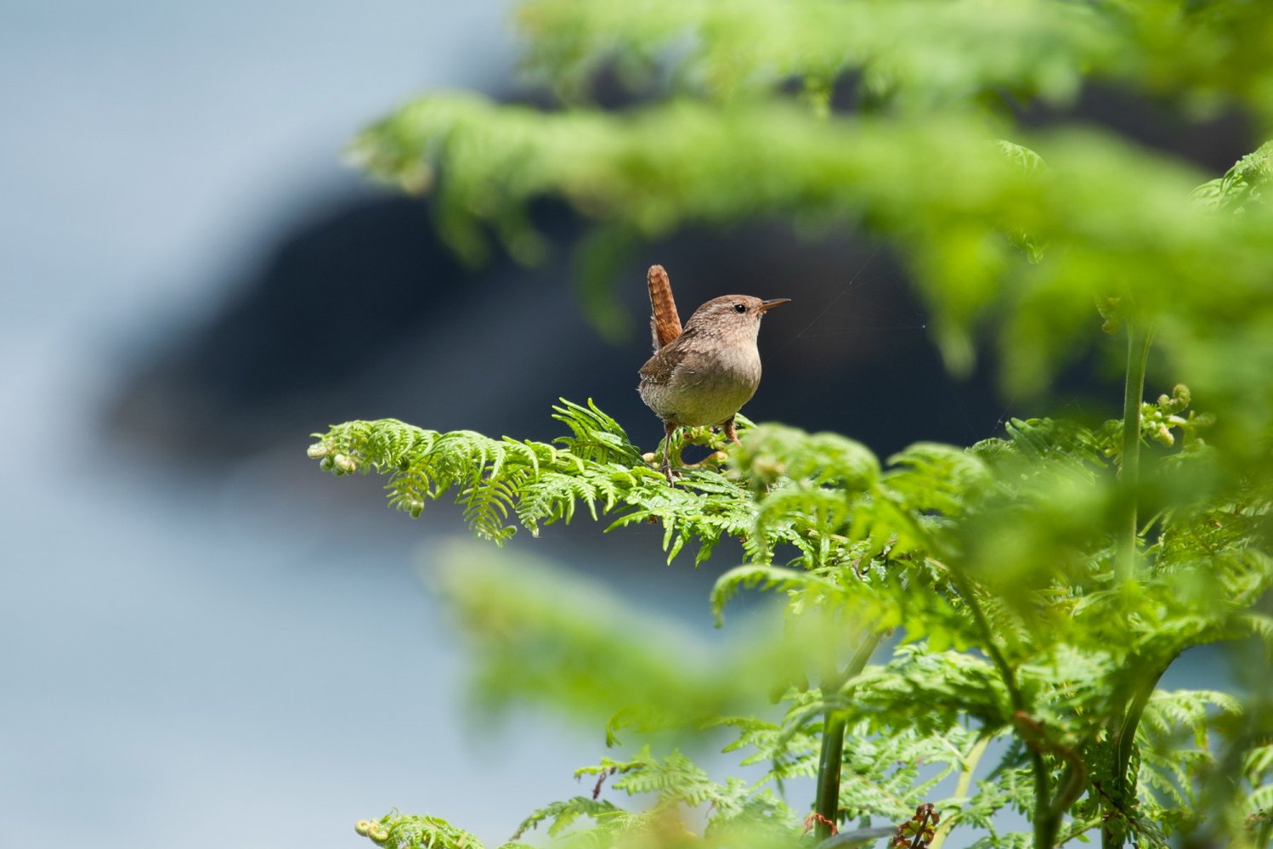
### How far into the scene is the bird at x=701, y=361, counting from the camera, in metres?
0.761 metres

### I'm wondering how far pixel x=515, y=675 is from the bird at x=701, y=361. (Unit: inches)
14.8 inches

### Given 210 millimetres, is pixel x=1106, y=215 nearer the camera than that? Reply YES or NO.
NO

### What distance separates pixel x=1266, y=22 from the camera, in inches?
16.9 inches

